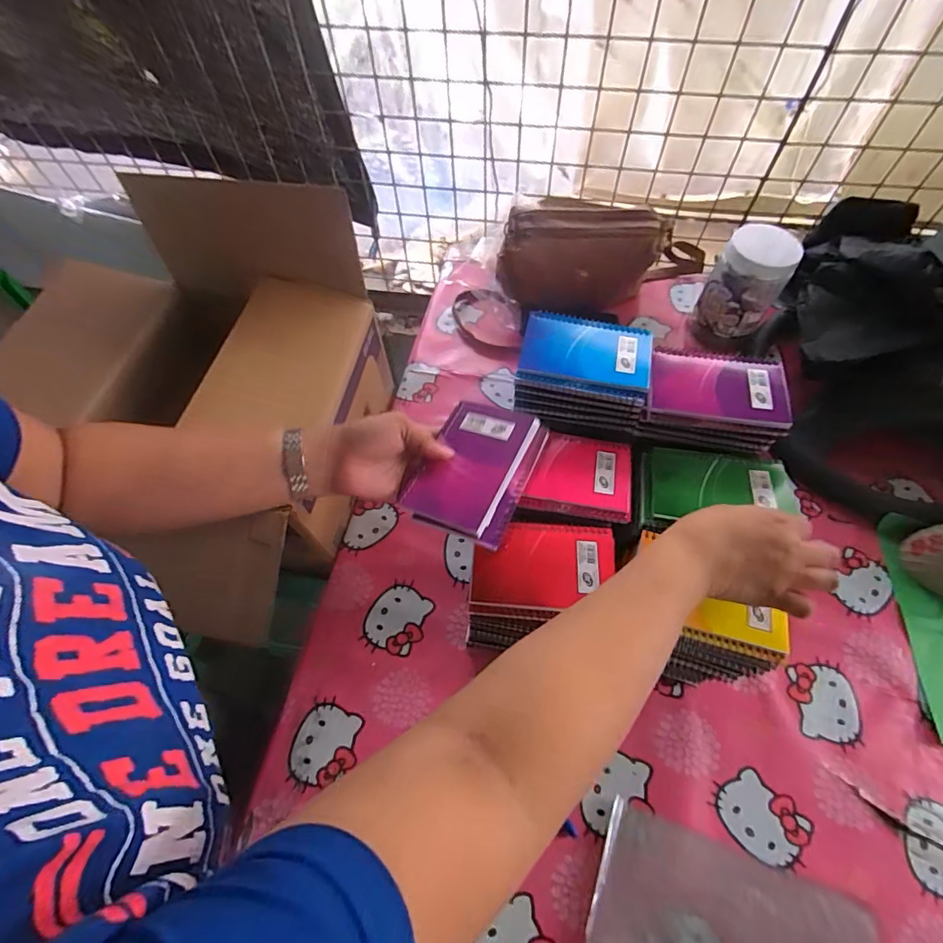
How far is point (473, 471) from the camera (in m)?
0.428
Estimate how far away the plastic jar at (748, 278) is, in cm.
73.3
